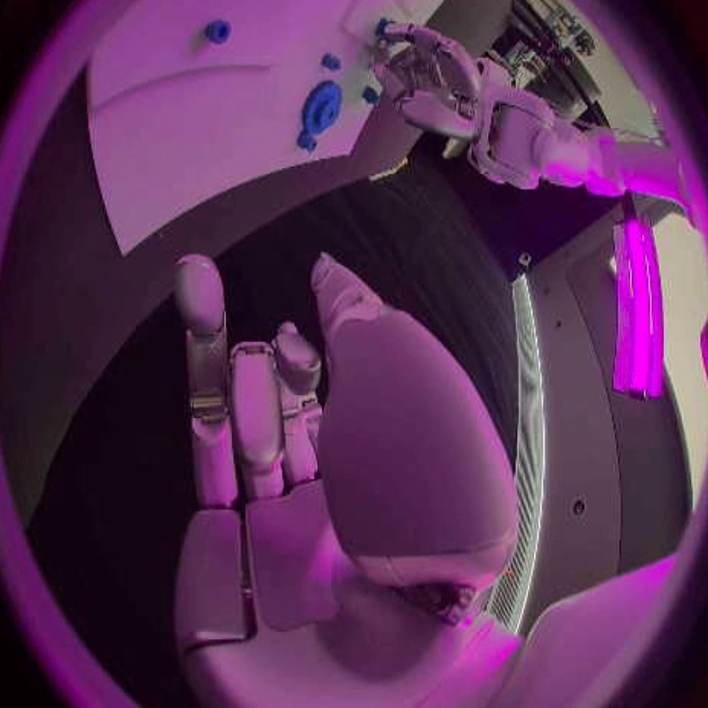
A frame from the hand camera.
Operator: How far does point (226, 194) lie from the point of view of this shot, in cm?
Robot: Around 18.5cm.
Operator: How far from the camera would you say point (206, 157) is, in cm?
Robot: It's roughly 12.6cm from the lens.
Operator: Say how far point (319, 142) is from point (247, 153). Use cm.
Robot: Roughly 13.3cm in a straight line.
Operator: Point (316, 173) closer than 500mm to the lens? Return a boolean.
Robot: true
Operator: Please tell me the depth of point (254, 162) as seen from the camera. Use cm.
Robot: I'd estimate 18.1cm.
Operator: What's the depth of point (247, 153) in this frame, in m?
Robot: Depth: 0.164m.
